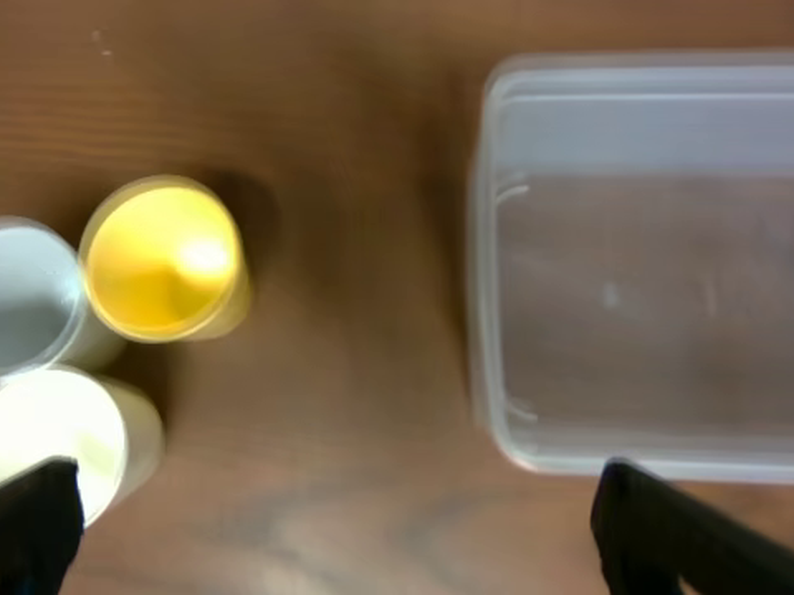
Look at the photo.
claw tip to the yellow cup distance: 0.254 metres
